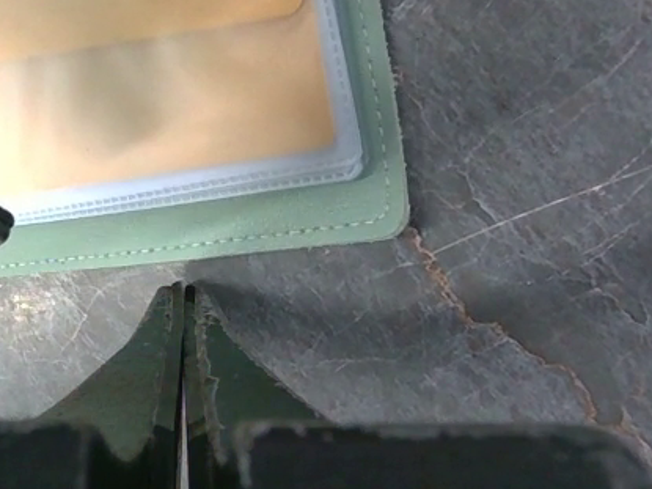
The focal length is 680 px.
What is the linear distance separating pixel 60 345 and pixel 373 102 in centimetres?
9.7

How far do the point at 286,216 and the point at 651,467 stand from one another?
83mm

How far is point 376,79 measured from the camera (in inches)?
5.02

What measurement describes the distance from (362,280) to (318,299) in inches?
0.40

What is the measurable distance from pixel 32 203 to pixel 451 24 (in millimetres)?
95

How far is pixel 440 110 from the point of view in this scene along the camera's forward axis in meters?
0.129

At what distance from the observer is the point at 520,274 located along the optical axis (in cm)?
13.6

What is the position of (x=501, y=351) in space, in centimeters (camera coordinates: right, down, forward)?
(3.3, 2.1, 14.1)

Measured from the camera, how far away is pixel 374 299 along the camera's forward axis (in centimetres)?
14.3

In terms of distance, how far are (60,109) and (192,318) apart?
0.053 metres

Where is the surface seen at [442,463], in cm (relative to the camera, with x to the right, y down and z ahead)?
(0.5, 1.0, 3.4)

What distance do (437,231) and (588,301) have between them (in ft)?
0.095

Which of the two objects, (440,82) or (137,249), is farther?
(137,249)

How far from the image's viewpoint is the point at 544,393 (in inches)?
5.62

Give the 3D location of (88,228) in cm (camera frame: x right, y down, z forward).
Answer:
(-5.3, -0.3, 14.6)

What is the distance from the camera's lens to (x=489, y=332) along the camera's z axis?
141 mm

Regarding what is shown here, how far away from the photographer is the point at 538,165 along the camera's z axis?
0.423 ft

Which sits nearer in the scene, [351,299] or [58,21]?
[58,21]

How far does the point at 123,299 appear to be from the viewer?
15.5cm

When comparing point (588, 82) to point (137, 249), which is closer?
point (588, 82)

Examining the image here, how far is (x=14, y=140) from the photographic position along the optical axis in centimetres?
13.7
